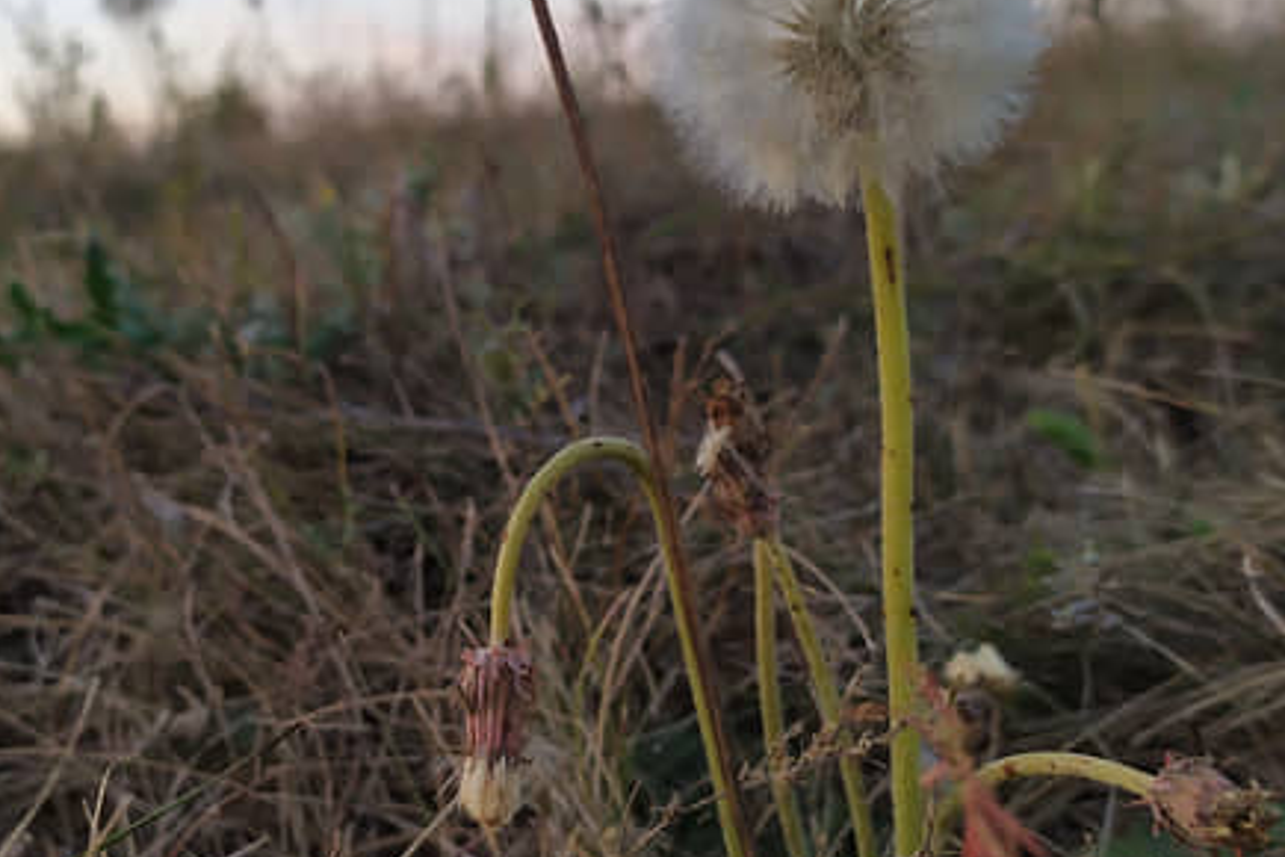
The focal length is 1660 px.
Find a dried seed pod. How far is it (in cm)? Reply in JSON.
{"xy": [494, 728], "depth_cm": 19.1}
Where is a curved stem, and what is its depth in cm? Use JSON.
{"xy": [686, 639], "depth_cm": 20.2}
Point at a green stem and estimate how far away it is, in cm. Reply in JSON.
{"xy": [896, 630], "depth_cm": 20.6}
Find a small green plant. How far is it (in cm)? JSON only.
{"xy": [140, 326], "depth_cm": 39.5}
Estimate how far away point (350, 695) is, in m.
0.306
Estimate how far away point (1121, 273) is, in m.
0.485
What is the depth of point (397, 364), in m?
0.419
